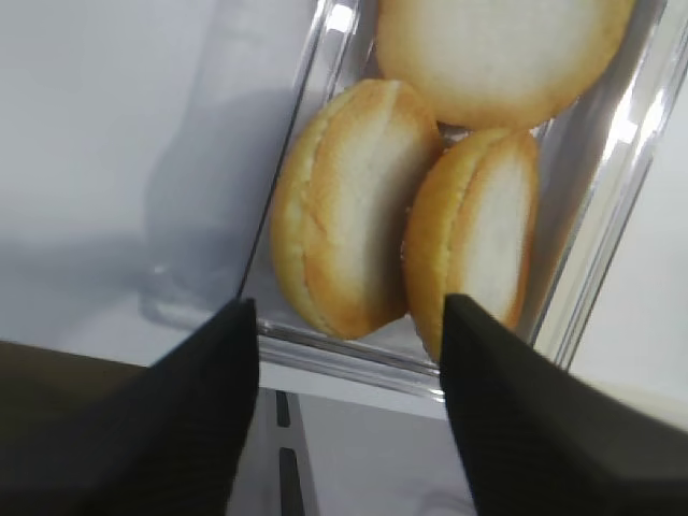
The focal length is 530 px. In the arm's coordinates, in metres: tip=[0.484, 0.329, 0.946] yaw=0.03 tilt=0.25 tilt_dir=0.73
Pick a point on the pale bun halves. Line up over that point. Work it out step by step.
Pale bun halves: pixel (355, 219)
Going straight down, the gripper lands at: (319, 293)
Error right in the image ~ 0.015 m
Error up in the image ~ 0.021 m
Image right, in the arm's axes = (cos(yaw), sin(yaw)) = (cos(0.03), sin(0.03)) = (1.000, 0.030)
Image up, in the arm's axes = (-sin(yaw), cos(yaw)) = (-0.030, 1.000)
Move = error right * image right + error up * image up = 0.015 * (1.000, 0.030) + 0.021 * (-0.030, 1.000) = (0.014, 0.021) m
New position = tip + move = (0.484, 0.329) + (0.014, 0.021) = (0.498, 0.350) m
Distance to move = sqrt(0.014**2 + 0.021**2) = 0.025 m
Lined up before moving (within 0.02 m)? 0.025 >= 0.02, so no
